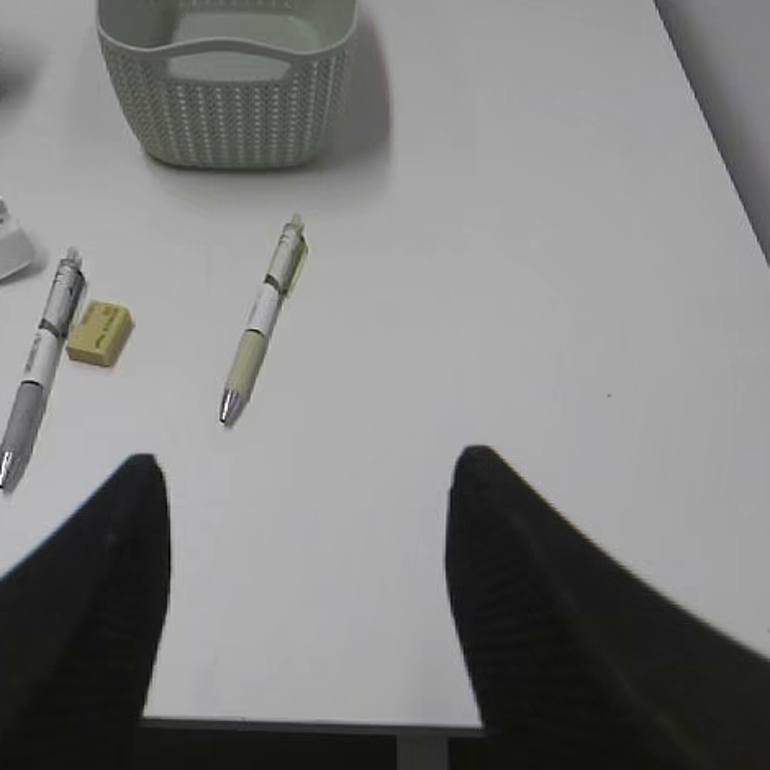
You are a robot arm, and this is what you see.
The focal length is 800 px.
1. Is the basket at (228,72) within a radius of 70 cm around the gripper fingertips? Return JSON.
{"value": true}
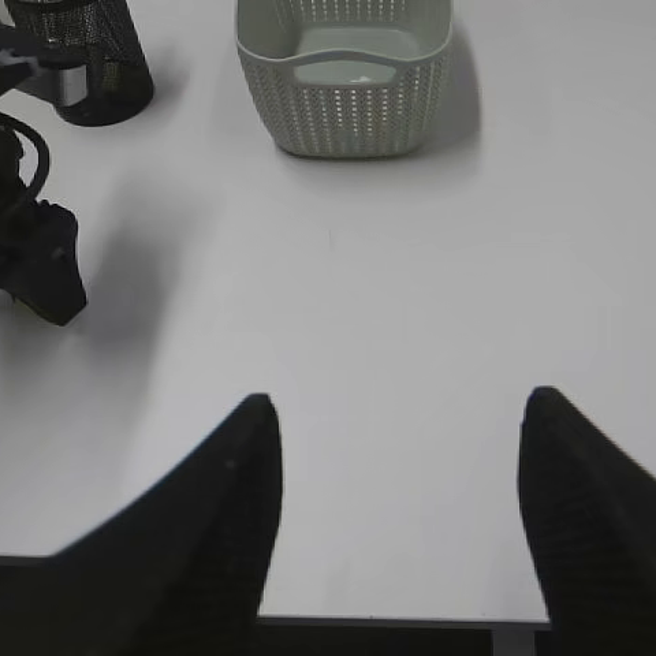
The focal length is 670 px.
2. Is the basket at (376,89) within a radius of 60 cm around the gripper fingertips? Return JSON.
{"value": true}
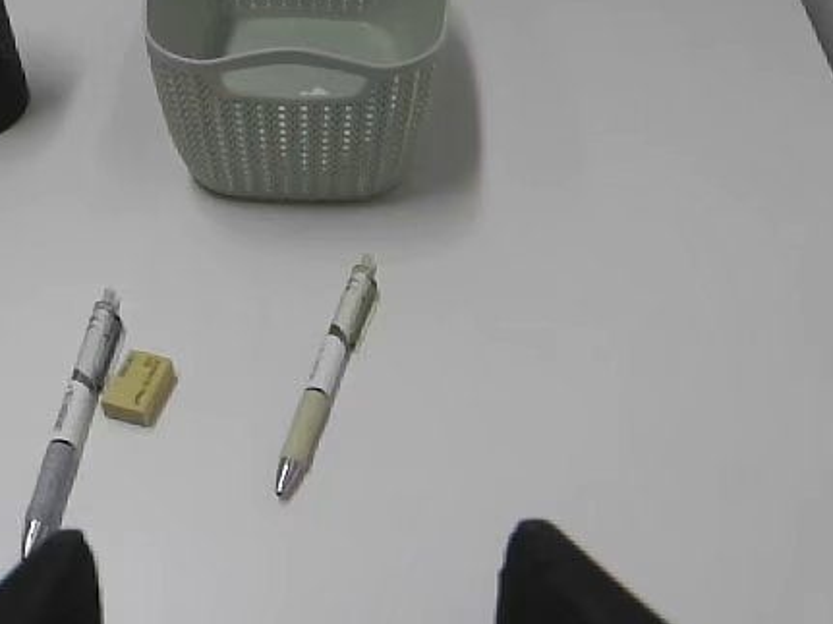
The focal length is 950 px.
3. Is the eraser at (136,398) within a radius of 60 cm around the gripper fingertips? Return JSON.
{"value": true}
